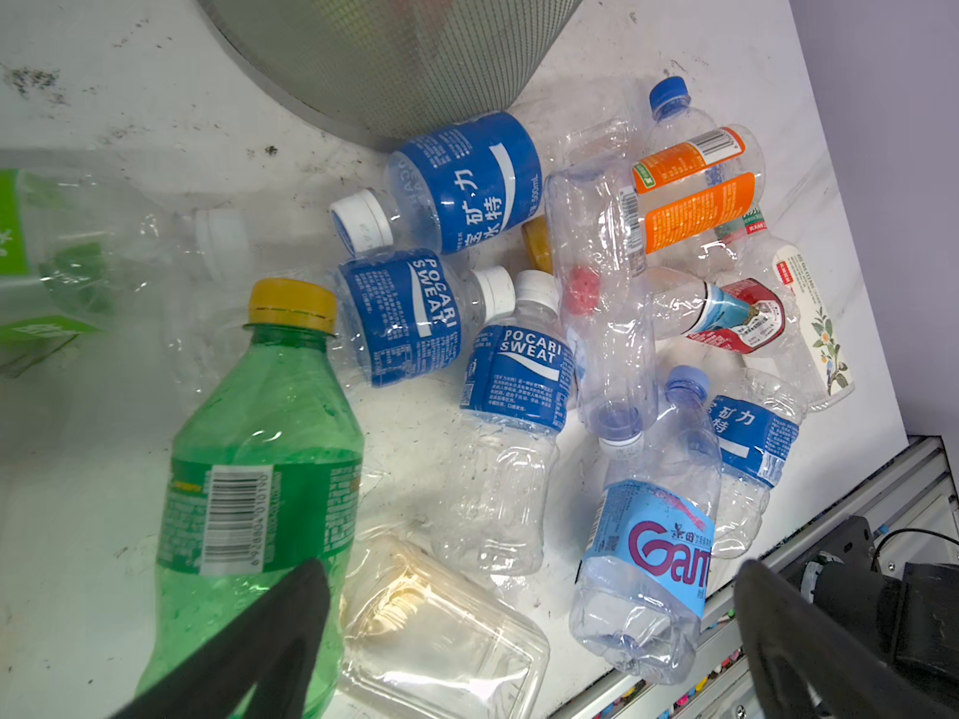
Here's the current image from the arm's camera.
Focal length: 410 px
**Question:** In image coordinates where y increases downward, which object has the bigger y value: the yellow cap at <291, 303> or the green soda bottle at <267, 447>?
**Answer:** the green soda bottle

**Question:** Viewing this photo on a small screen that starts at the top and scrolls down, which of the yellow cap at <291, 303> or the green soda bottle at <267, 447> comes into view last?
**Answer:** the green soda bottle

